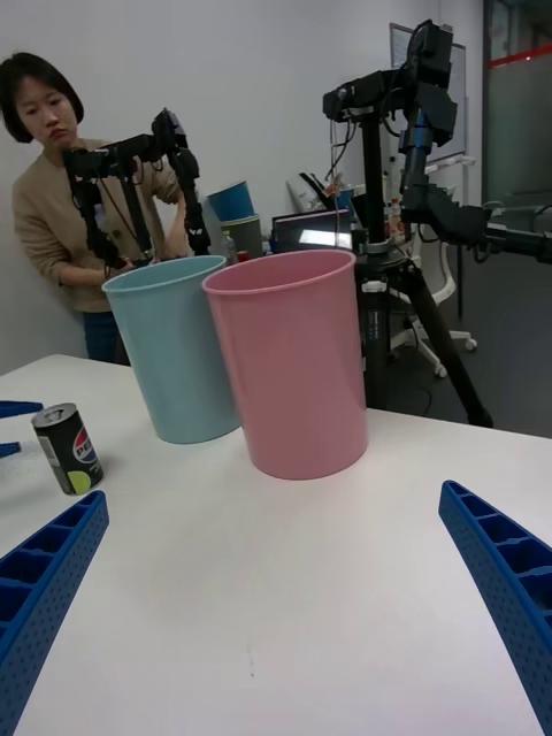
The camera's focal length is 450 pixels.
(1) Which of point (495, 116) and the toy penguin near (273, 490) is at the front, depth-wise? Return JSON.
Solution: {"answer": null}
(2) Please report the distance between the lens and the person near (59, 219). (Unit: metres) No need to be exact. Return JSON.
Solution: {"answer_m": 1.4}
